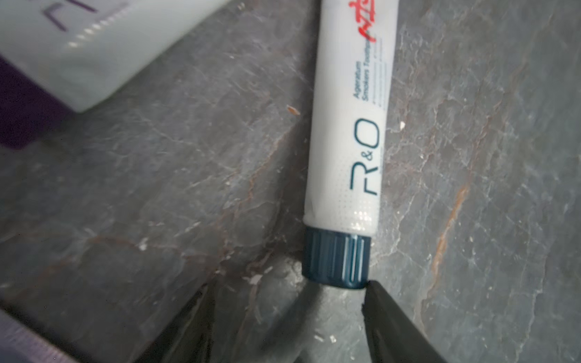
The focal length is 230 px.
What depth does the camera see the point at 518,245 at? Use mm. About 155 mm.
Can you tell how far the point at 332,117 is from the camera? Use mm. That's 101 mm.
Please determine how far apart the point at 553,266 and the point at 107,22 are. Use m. Around 0.272 m, point to point.
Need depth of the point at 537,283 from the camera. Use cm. That's 15.8 cm.
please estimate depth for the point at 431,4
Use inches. Maybe 5.7 in.
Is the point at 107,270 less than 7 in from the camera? Yes
